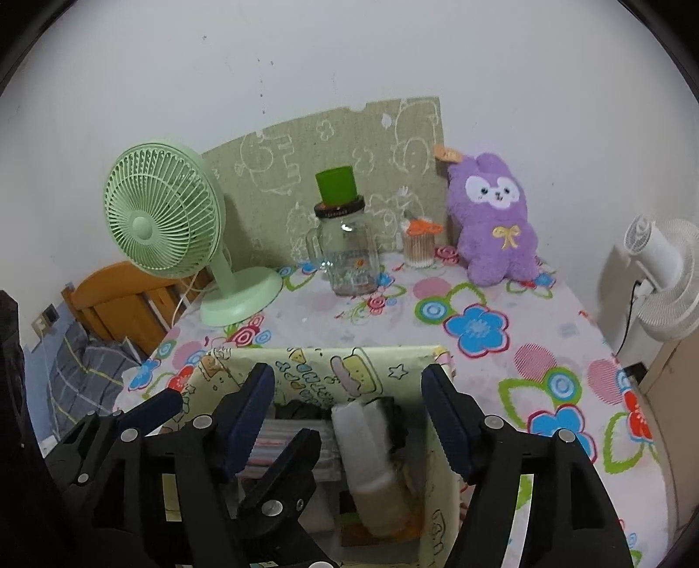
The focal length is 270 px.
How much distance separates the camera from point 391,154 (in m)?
0.408

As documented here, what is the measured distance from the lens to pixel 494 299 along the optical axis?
13.05 inches

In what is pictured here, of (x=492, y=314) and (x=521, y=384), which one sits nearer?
(x=521, y=384)

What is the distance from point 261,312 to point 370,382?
11.46 inches

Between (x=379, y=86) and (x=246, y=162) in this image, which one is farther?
(x=246, y=162)

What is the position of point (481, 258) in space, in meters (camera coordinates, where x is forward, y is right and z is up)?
(0.347, 0.190, 0.058)

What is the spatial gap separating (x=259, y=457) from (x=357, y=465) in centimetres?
6.3

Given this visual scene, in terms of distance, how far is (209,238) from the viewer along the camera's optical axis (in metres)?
0.325

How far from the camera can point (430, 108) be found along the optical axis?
1.146 ft

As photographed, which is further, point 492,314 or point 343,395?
point 492,314

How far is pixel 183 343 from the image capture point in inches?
15.78

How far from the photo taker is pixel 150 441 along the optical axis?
62 mm

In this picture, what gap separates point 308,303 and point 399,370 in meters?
0.267

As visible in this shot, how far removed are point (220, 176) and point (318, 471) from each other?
0.525 m

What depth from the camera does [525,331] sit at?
0.892 ft

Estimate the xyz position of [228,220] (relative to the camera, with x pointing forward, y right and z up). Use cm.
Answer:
(51.1, -25.0, 16.5)

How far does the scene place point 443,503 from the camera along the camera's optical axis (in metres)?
0.094
